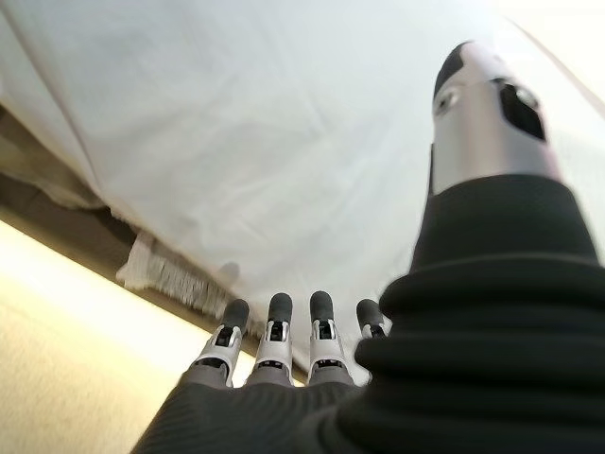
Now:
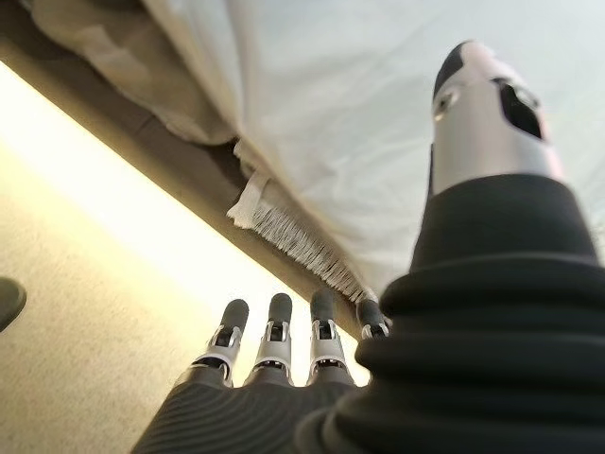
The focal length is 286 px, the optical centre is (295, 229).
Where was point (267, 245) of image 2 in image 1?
[173, 300]
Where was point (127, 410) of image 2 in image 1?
out of view
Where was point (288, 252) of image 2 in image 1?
[194, 303]
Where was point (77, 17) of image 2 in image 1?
out of view
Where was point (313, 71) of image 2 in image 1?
[140, 132]
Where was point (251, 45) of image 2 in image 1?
[75, 118]
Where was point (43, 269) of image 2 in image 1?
out of view
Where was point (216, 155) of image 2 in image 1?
[103, 219]
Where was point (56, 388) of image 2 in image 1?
out of view
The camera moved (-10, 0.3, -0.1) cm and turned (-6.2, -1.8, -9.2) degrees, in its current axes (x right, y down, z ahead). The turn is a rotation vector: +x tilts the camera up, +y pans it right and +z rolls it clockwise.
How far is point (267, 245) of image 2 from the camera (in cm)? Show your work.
In image 1: (173, 300)
Lens distortion: small
Without the rotation = (173, 300) rotated by (6.2, 1.8, 9.2) degrees = (178, 248)
Shift in x = 178 - 267 = -89 px
Pixels from centre = 178 - 295 = -117 px
Depth = (focal length × move right - pixels from centre × move ahead) / shift = (286 × (-10) - (-117) × (-0.1)) / (-89) = (-2860 - 11.7) / (-89) = -2871.7 / (-89) = 32.3 cm
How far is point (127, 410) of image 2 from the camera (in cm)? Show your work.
In image 1: out of view, so can't triangulate
Depth by eye ≈ 34.5 cm
